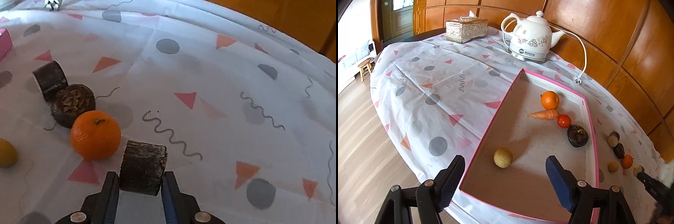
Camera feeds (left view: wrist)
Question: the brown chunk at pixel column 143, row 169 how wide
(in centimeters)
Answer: 2.5 cm

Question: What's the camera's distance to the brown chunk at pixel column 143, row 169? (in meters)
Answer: 0.117 m

